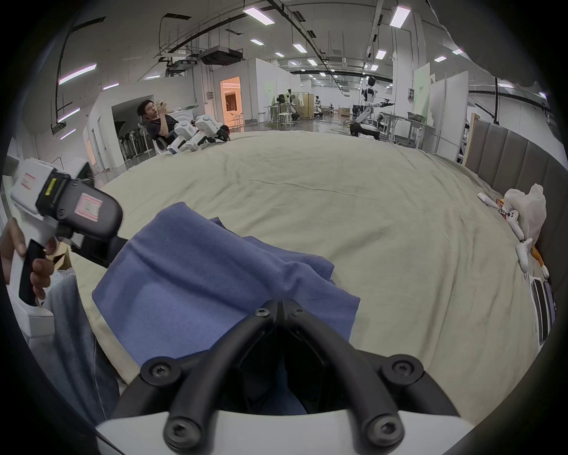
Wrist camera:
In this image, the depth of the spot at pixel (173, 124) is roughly 132.2 cm.
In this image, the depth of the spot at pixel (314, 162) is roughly 42.2 cm.
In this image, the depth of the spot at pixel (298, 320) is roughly 7.3 cm.
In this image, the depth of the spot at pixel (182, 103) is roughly 486.7 cm.
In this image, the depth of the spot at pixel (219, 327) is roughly 11.7 cm.
